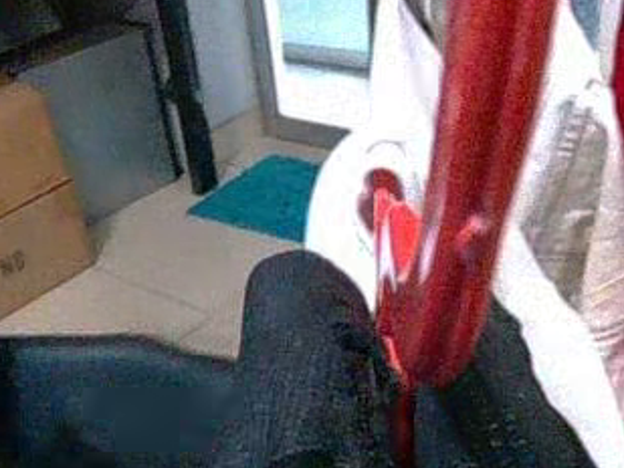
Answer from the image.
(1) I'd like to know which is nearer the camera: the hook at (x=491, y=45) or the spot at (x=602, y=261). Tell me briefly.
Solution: The hook at (x=491, y=45), I think.
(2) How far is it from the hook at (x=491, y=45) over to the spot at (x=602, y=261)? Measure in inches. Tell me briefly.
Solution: Approximately 20.1 in.
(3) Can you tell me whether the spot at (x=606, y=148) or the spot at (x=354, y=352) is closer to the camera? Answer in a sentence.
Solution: Pretty sure it's the spot at (x=354, y=352).
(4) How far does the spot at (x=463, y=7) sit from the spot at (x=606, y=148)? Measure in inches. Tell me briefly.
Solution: Roughly 18.9 in in a straight line.
